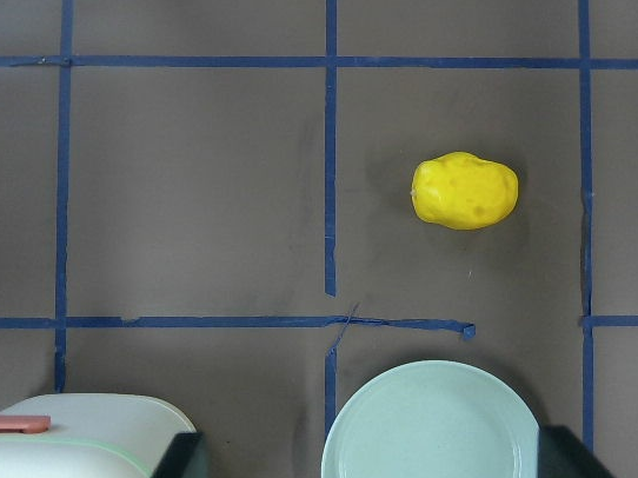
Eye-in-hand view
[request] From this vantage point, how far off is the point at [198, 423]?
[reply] Estimated at 0.50 metres.
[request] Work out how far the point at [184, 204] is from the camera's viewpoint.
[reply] Looks like 0.50 metres.
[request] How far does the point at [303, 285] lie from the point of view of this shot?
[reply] 0.50 metres.
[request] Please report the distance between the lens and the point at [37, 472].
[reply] Maybe 0.32 metres.
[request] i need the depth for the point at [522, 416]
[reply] Close to 0.48 metres.
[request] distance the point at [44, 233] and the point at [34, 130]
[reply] It comes to 0.10 metres.
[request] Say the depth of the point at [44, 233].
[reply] Maybe 0.50 metres.
